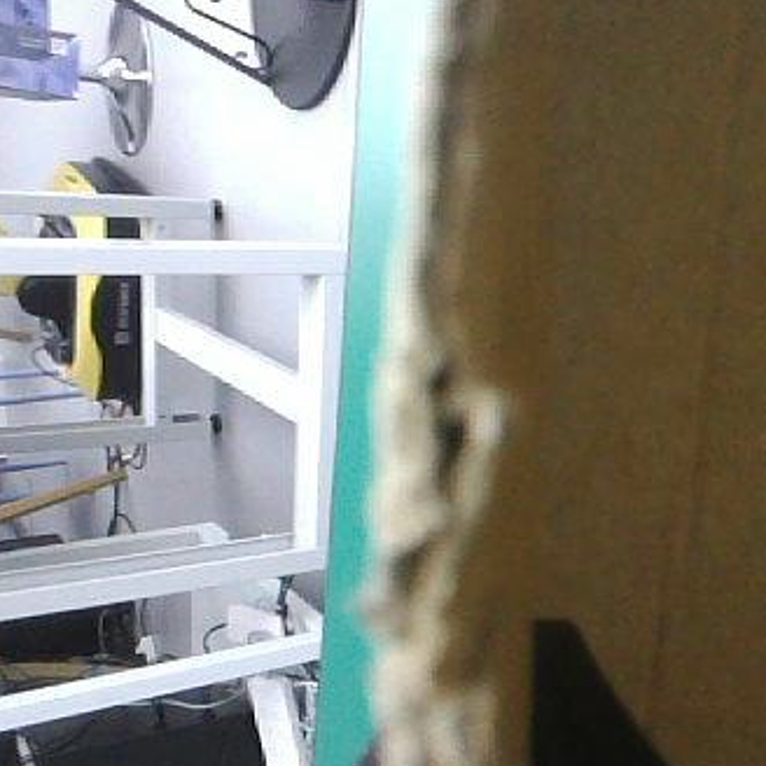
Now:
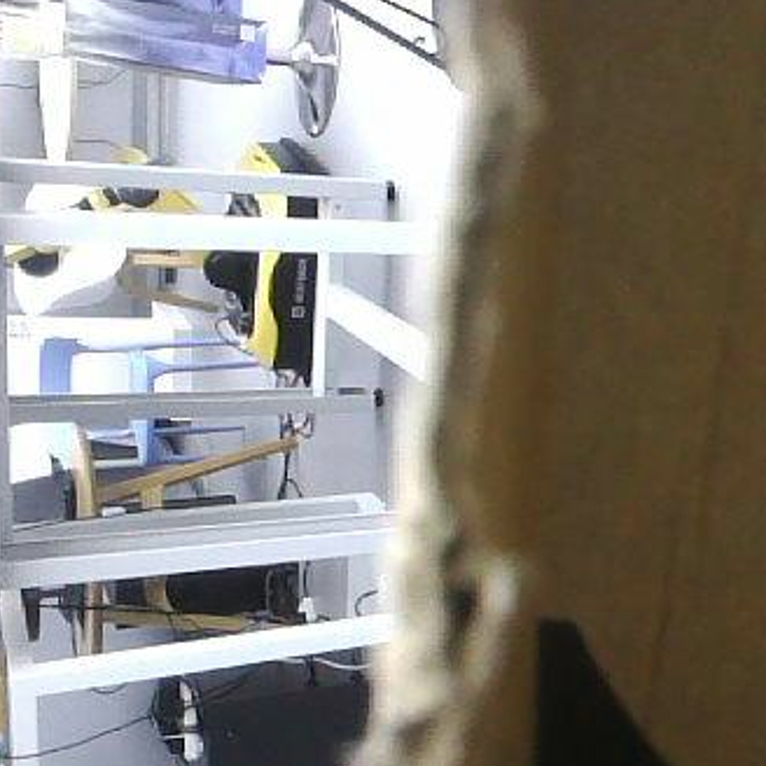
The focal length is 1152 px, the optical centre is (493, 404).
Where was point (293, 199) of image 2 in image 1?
[111, 220]
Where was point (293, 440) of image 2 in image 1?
[122, 472]
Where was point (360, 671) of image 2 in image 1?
[213, 709]
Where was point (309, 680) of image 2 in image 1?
[157, 724]
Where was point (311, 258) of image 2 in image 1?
[134, 280]
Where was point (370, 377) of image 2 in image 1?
[205, 402]
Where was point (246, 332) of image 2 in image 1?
[66, 361]
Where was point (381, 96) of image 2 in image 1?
[201, 113]
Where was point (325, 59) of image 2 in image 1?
[138, 75]
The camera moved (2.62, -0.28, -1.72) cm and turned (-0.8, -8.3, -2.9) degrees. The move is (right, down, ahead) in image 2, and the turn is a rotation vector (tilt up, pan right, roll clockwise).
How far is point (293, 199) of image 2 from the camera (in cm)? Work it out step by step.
In image 1: (111, 220)
Lens distortion: small
Without the rotation = (111, 220) rotated by (0.8, 8.3, 2.9) degrees = (298, 196)
Parallax in x = 298 - 293 = 5 px, too small to triangulate
Depth by eye: about 331.0 cm
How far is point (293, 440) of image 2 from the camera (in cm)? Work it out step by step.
In image 1: (122, 472)
Lens distortion: small
Without the rotation = (122, 472) rotated by (0.8, 8.3, 2.9) degrees = (297, 440)
Parallax in x = 297 - 293 = 4 px, too small to triangulate
Depth by eye: about 371.9 cm
